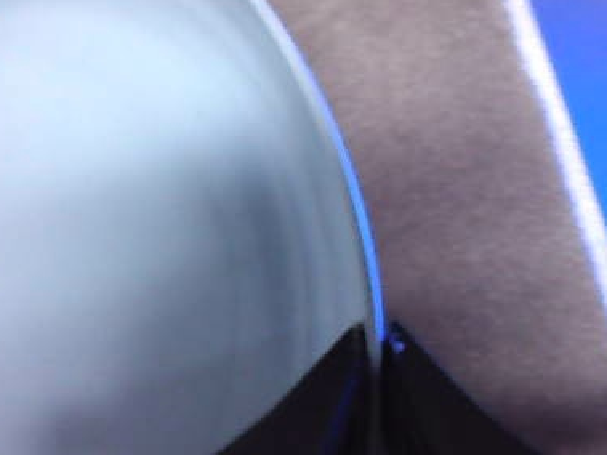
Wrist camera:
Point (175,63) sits 18 centimeters from the camera.
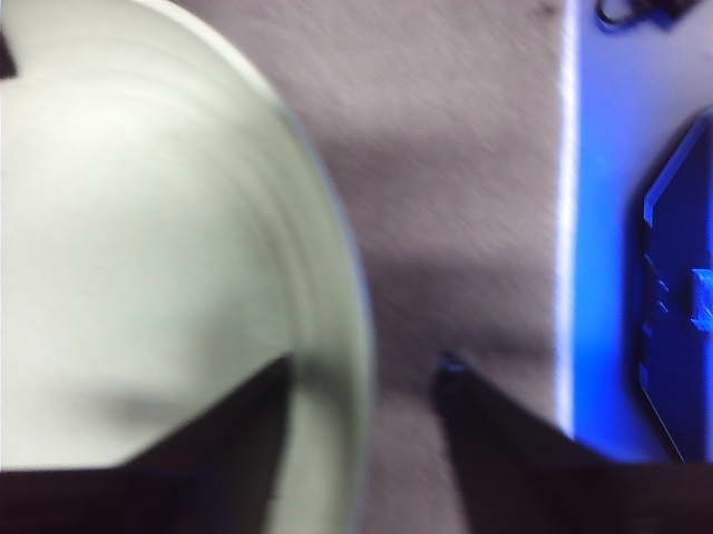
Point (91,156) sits 15 centimeters from the camera.
